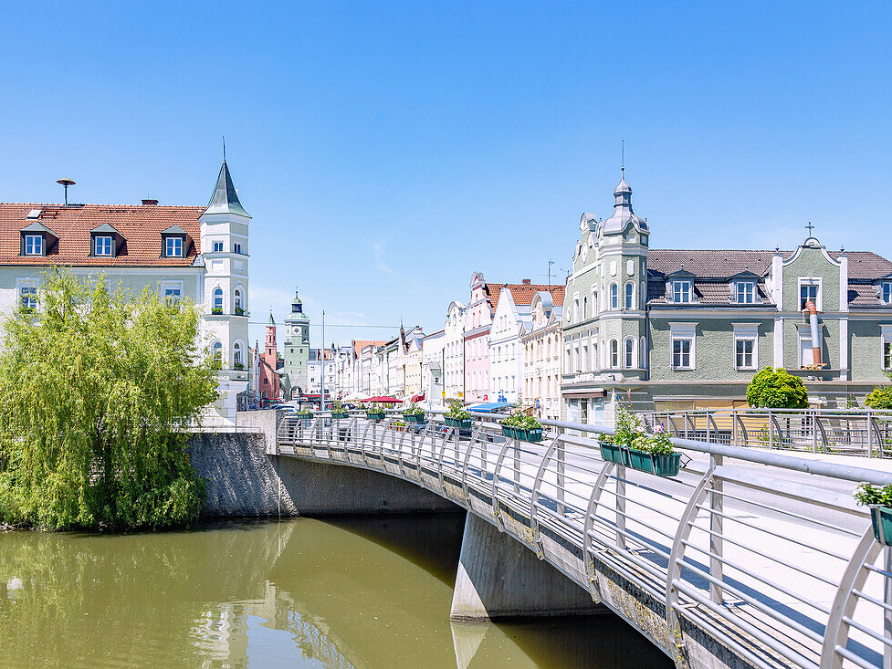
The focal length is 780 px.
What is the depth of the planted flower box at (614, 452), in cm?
696.9
